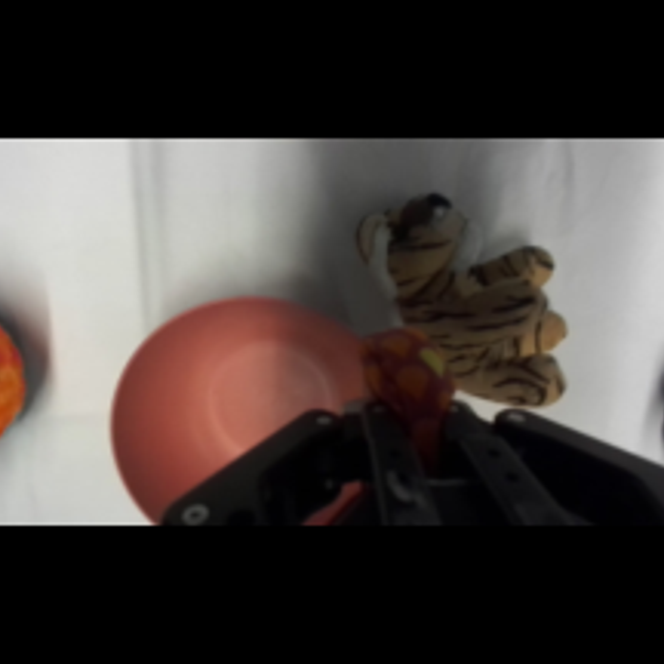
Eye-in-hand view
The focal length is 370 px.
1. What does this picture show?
A black robotic gripper holds a small patterned object near a bowl and a stuffed animal on a white surface.
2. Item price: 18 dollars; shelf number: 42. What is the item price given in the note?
The item price is 18 dollars.
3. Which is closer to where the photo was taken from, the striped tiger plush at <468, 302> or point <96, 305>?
The striped tiger plush at <468, 302>.
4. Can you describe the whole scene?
A black gripper reaches in from the bottom, holding a small reddish patterned object. Beside it are a round pinkish-red bowl and a striped plush tiger lying on a pale cloth-like surface. Part of an orange object shows at the left edge, and black bars run along the top and bottom of the image.
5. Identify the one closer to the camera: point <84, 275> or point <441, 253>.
Point <441, 253>.
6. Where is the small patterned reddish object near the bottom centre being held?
Between the black gripper's fingers
